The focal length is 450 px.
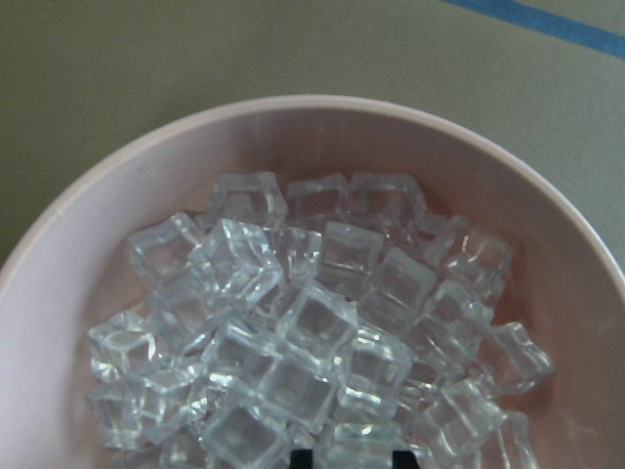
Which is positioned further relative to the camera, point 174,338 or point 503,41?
point 503,41

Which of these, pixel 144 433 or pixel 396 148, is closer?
pixel 396 148

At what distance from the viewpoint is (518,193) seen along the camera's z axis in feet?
0.438

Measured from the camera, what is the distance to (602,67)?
0.720 ft

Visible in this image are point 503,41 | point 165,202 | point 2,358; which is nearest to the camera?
point 2,358

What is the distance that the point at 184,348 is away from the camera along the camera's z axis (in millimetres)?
165

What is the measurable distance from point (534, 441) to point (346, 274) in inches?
3.91

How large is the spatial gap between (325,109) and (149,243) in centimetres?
8.6

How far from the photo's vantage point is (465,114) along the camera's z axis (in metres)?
0.219

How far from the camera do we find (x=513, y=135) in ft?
0.723

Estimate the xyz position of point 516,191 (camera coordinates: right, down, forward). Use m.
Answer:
(0.060, -0.012, 0.133)

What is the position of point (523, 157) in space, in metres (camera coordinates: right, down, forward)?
(0.103, -0.037, 0.221)

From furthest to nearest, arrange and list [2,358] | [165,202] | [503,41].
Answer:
1. [503,41]
2. [165,202]
3. [2,358]

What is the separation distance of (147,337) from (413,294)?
0.100 metres

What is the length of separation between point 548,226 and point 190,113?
0.161 meters

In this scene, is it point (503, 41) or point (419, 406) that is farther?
point (503, 41)

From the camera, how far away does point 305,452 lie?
6.14 inches

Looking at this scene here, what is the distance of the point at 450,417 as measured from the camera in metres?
0.170

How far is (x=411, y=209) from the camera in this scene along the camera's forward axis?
0.170 meters

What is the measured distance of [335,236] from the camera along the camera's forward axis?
170mm

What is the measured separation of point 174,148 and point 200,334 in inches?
2.79

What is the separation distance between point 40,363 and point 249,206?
0.087 m

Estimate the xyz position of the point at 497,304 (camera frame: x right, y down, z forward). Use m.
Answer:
(0.072, 0.028, 0.178)
